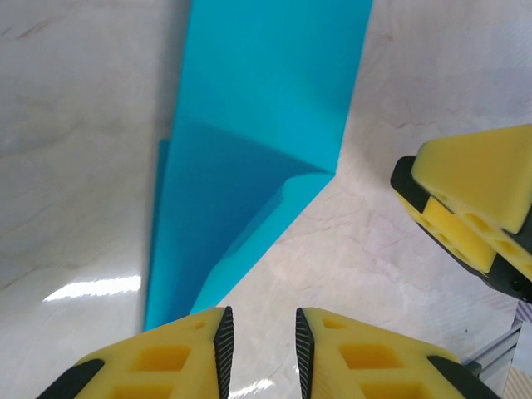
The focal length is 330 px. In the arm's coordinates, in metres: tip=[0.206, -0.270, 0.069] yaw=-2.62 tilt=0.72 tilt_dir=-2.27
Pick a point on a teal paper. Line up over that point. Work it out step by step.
Teal paper: at (270, 66)
Going straight down, the gripper lands at: (180, 265)
Offset right in the picture ≈ 0.044 m
Offset up in the picture ≈ 0.079 m
Picture right, in the arm's axes = (cos(yaw), sin(yaw)) = (cos(-2.62), sin(-2.62)) = (-0.867, -0.498)
Picture up, in the arm's axes = (-sin(yaw), cos(yaw)) = (0.498, -0.867)
Move = offset right × picture right + offset up × picture up = 0.044 × (-0.867, -0.498) + 0.079 × (0.498, -0.867) = (0.001, -0.090) m
Goal = tip + move = (0.206, -0.270) + (0.001, -0.090) = (0.207, -0.360) m
Length of the move = √(0.001² + (-0.090)²) = 0.090 m
Lined up before the move (within 0.02 m)? 0.090 ≥ 0.02, so no
